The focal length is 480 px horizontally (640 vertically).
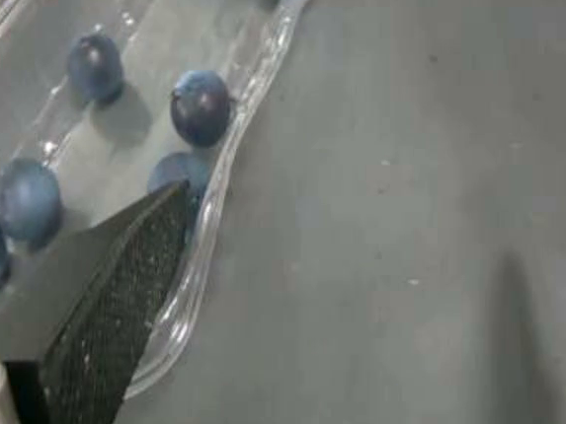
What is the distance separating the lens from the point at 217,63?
0.194 m

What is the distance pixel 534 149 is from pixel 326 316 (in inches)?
3.37

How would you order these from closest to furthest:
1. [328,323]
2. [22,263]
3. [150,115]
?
1. [328,323]
2. [22,263]
3. [150,115]

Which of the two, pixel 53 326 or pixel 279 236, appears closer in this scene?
pixel 53 326

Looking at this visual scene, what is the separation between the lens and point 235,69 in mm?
191

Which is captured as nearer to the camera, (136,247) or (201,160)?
(136,247)

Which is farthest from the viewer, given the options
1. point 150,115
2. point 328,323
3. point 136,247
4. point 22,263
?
point 150,115

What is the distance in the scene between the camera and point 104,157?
7.00 inches

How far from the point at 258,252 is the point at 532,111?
0.346 feet

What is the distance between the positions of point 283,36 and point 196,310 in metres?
0.094

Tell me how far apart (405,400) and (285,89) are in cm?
9.8

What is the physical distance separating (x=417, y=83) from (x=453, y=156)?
29mm

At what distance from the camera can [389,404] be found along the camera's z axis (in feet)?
0.416

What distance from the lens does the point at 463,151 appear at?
160 millimetres

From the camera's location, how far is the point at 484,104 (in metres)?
0.168

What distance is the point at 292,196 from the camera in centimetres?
16.1

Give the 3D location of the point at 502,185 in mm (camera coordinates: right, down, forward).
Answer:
(73, -6, 152)

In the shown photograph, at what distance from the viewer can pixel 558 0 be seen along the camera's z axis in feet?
0.619

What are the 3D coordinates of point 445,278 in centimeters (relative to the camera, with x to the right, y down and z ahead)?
(4.9, 1.5, 14.0)

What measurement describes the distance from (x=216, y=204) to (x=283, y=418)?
5.9 centimetres

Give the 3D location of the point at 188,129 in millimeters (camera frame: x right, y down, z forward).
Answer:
(-31, -21, 165)

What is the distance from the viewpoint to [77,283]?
8.6 cm
